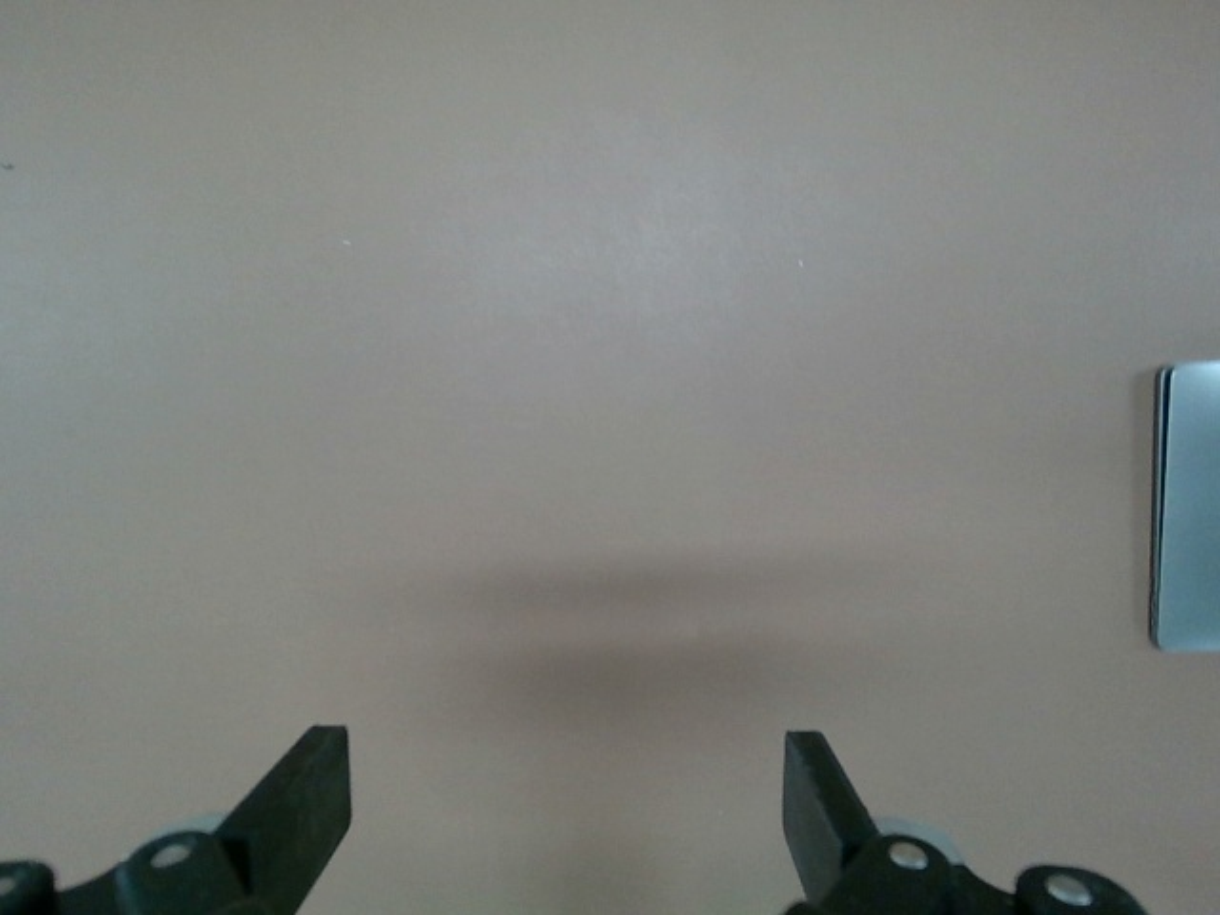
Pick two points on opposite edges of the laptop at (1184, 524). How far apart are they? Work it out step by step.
Real size: about 20.9 cm
Edge pixels: (1184, 363), (1184, 650)
Size in pixels = 650 - 363 = 287 px
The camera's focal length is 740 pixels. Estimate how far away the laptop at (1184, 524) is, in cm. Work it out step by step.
Depth = focal length * real size / size in pixels = 740 * 20.9 / 287 = 53.9 cm
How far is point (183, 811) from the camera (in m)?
0.589
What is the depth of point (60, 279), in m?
0.544
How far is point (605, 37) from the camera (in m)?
0.509
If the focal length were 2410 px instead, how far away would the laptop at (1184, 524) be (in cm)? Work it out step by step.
Depth = focal length * real size / size in pixels = 2410 * 20.9 / 287 = 175.5 cm
